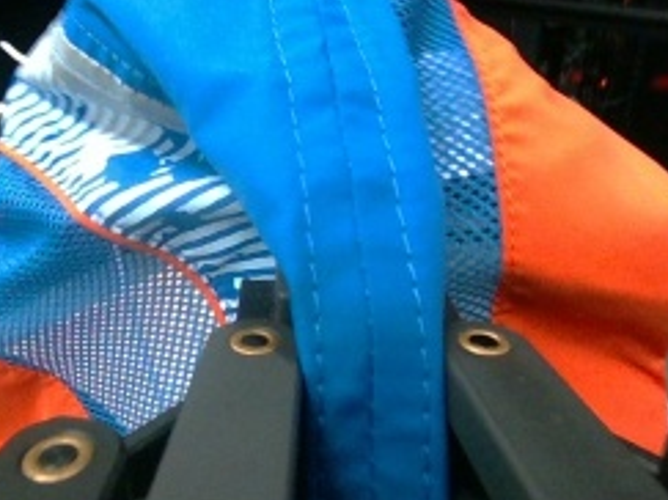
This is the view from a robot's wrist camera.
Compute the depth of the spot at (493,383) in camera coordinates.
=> I'd estimate 0.072 metres.
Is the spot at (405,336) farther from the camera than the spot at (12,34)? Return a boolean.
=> False
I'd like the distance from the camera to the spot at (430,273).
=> Approximately 0.077 metres.
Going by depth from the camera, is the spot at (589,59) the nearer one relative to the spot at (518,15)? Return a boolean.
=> False
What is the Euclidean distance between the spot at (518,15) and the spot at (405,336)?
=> Estimated: 1.257 metres.
